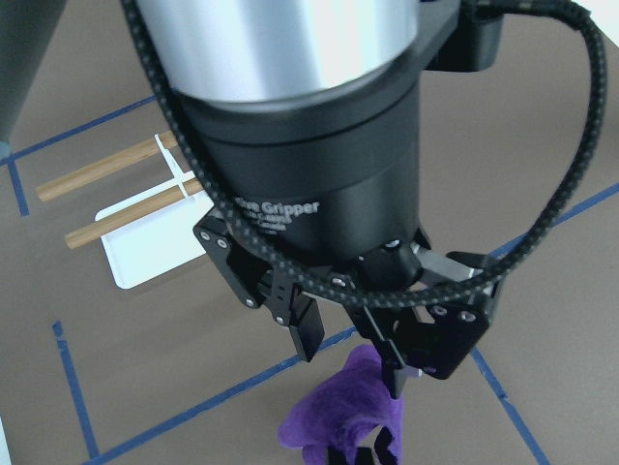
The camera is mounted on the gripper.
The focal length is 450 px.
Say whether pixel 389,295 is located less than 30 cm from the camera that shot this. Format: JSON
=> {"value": true}
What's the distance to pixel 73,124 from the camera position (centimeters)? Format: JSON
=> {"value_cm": 60.6}
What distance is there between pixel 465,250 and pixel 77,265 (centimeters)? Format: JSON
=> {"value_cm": 45.6}
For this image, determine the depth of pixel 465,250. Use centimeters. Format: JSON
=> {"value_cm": 51.5}
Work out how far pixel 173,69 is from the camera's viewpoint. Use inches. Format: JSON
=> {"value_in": 4.6}
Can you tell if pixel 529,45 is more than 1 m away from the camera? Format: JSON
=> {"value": false}
